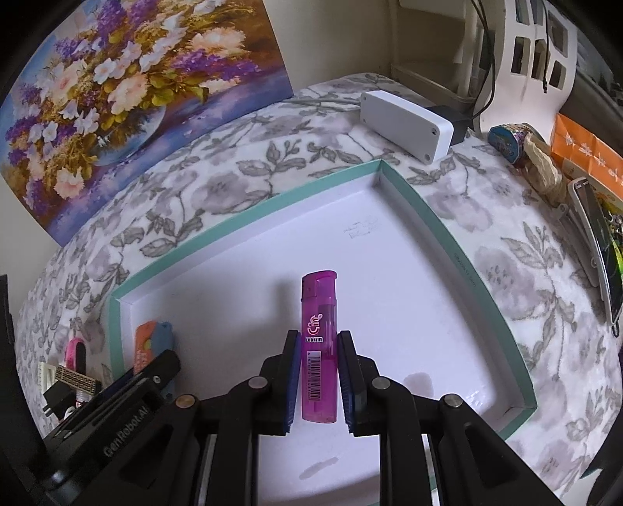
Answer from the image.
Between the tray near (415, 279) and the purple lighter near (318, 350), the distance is 10 centimetres.
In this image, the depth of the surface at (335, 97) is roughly 30 centimetres.
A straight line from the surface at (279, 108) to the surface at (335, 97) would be 9 centimetres long.
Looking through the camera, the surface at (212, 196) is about 24 centimetres away.
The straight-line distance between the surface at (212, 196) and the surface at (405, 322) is 23 centimetres.
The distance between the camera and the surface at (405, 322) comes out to 15 centimetres.
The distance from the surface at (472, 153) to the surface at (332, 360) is 28 centimetres.
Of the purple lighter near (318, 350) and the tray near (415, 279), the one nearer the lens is the purple lighter.
